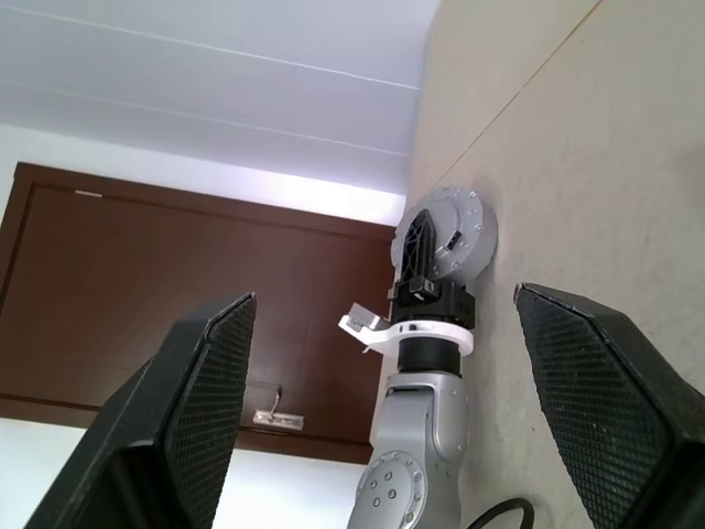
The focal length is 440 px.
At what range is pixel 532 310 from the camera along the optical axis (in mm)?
98

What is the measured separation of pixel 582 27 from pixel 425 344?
9.42 inches

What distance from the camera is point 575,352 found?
0.260ft

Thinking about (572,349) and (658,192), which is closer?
(572,349)

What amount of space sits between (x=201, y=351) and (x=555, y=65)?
1.092 feet

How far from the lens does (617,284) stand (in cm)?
21.0

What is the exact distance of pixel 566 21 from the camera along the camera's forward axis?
307mm

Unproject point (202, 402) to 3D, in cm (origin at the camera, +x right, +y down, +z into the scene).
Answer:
(-2.3, 2.2, 6.9)

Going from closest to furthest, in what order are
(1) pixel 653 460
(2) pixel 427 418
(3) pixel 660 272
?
1. (1) pixel 653 460
2. (3) pixel 660 272
3. (2) pixel 427 418

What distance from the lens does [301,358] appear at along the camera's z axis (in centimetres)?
107.3

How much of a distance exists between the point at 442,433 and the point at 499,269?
0.438ft

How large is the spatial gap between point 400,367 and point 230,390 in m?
0.25

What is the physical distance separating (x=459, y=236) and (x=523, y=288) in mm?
236

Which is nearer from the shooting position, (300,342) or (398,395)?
(398,395)

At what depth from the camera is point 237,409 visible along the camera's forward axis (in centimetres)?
8.7

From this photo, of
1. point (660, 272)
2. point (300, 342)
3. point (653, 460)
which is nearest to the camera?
point (653, 460)

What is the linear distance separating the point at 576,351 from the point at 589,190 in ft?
0.67

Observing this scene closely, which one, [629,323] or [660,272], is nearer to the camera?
[629,323]

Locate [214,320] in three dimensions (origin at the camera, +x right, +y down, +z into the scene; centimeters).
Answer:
(-2.4, 1.0, 7.8)

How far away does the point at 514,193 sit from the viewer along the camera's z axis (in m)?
0.33

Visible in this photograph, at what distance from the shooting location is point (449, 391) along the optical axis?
0.29 meters

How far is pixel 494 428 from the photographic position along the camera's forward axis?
11.84 inches

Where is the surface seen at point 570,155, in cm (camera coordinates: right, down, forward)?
(14.1, -6.8, 27.1)
